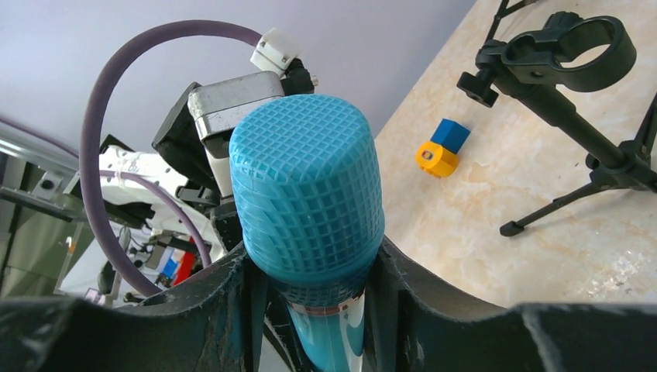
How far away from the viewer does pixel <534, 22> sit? It's about 46.1 cm away.
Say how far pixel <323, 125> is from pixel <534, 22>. roughly 52.0 cm
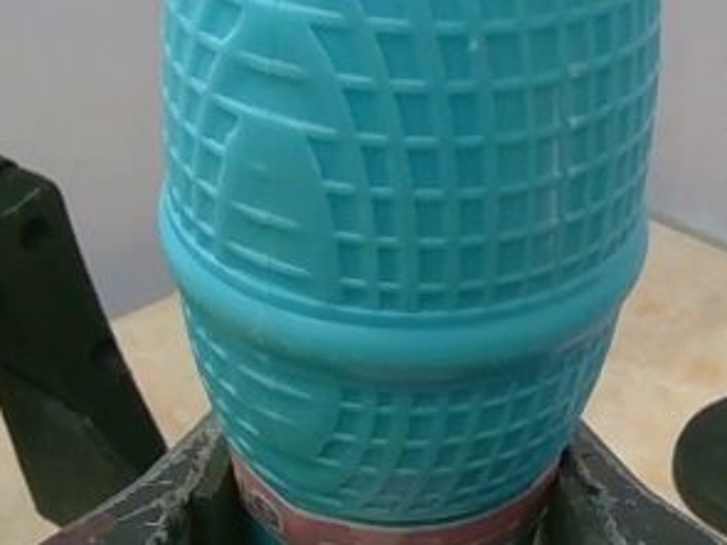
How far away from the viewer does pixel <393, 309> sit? It's about 8.1 cm away.
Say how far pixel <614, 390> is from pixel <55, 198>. roughly 46.0 cm
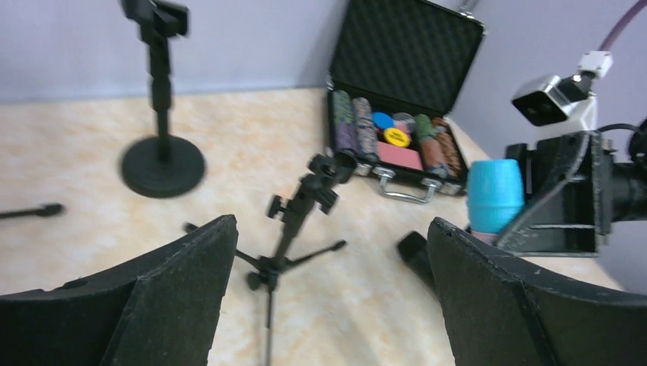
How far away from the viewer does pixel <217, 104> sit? It's about 59.1 cm away.
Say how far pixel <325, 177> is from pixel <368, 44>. roughly 48.3 cm
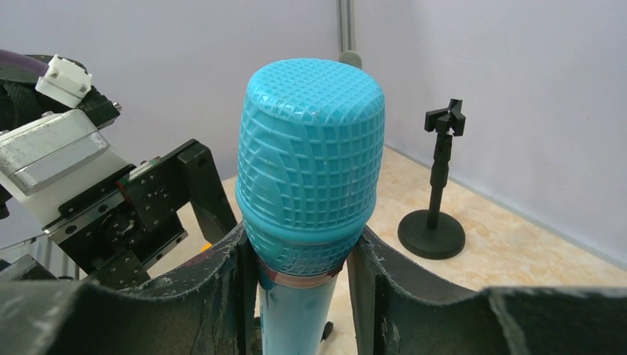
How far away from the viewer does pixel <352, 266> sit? It's about 10.4 cm away.
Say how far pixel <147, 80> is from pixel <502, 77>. roughly 65.9 cm
